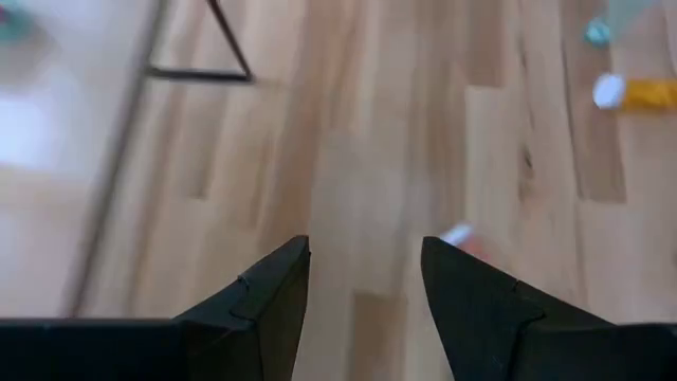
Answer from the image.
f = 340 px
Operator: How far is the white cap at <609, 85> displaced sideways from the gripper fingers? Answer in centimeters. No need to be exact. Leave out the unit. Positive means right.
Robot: 22
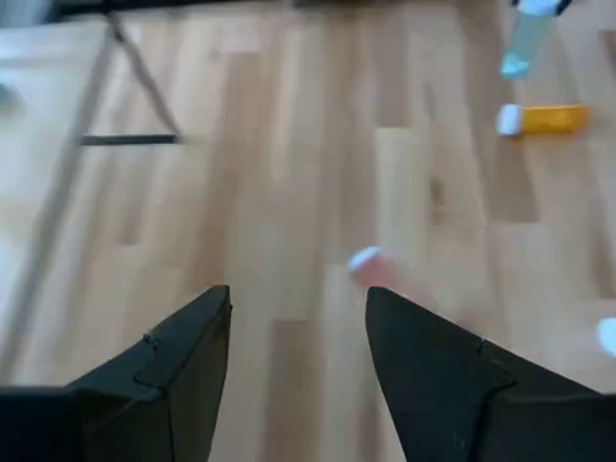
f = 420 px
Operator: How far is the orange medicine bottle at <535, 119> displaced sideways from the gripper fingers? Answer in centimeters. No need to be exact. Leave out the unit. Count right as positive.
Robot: 22
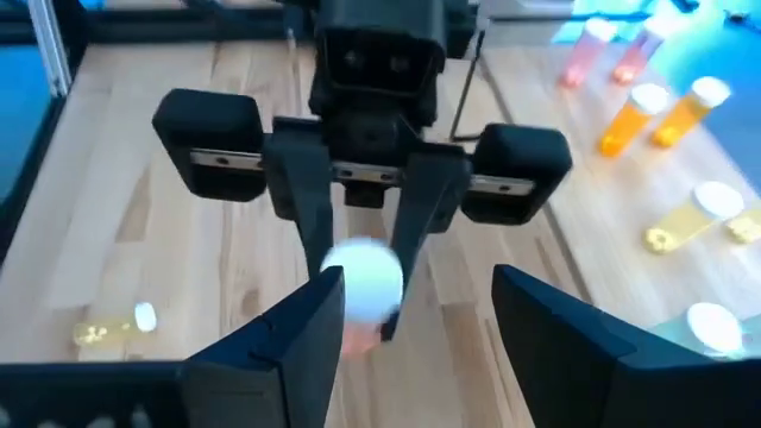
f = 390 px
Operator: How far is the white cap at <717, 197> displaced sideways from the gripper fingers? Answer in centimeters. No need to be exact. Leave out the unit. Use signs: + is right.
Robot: 21
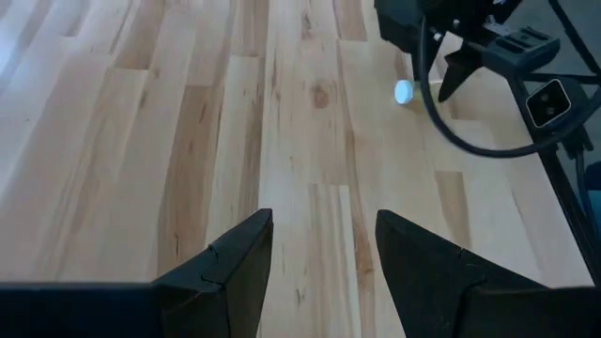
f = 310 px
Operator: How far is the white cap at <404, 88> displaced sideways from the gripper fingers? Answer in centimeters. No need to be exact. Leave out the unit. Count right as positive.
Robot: 11
